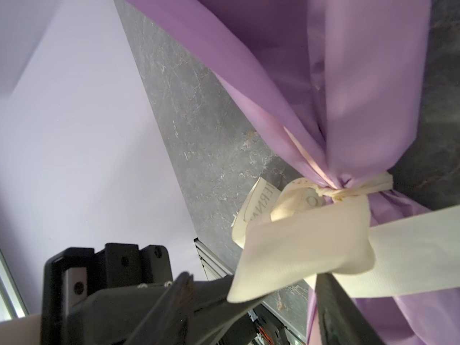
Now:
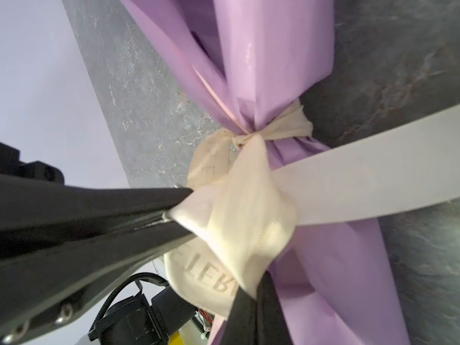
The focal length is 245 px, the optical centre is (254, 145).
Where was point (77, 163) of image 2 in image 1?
[143, 189]
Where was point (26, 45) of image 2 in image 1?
[104, 89]
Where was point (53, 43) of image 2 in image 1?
[124, 86]
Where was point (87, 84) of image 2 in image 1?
[150, 118]
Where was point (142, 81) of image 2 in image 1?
[207, 120]
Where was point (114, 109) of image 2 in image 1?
[176, 141]
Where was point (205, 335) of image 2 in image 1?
out of view
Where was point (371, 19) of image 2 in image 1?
[449, 88]
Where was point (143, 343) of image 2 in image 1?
out of view
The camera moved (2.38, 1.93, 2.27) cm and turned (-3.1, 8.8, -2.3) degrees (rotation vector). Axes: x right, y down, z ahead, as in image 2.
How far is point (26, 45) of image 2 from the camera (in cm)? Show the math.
Match in image 1: (104, 89)
Lens distortion: small, but non-square pixels can throw off triangulation
Depth by eye ≈ 51.7 cm
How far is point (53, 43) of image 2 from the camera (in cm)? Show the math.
Match in image 1: (124, 86)
Lens distortion: small, but non-square pixels can throw off triangulation
Depth by eye ≈ 54.0 cm
